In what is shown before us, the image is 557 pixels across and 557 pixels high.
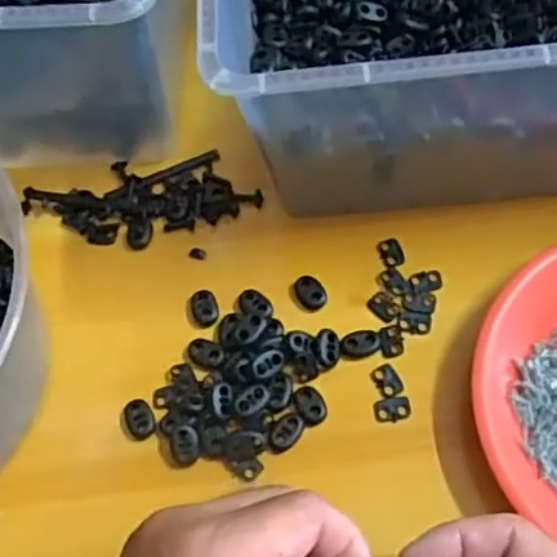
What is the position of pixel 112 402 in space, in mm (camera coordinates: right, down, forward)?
(-90, 67, 422)

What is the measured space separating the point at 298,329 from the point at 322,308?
0.019 metres

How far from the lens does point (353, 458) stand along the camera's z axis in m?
0.397

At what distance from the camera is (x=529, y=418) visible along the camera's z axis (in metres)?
0.384

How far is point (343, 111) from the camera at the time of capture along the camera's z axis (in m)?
0.385

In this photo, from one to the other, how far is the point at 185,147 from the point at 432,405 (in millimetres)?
225

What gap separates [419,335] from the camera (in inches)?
16.65

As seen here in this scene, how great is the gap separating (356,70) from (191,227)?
172mm

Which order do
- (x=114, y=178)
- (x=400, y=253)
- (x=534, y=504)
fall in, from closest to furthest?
(x=534, y=504), (x=400, y=253), (x=114, y=178)

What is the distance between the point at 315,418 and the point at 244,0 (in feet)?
0.847

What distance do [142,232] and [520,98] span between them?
0.229 metres

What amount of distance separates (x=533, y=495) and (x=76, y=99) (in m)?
0.369

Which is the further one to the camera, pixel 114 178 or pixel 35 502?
pixel 114 178

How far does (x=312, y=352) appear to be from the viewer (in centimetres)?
41.6

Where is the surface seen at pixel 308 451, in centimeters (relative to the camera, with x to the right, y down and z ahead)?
(1.6, 9.0, 39.9)

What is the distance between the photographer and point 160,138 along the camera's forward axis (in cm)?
49.9

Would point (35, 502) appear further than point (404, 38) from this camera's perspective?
No

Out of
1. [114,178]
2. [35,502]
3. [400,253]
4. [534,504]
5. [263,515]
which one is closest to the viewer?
[263,515]

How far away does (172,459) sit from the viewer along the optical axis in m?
0.405

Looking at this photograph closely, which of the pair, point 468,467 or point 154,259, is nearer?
point 468,467

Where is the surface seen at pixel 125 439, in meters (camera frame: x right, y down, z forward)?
(-0.081, 0.085, 0.412)

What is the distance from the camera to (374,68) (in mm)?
332

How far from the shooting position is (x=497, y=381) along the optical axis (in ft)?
1.265
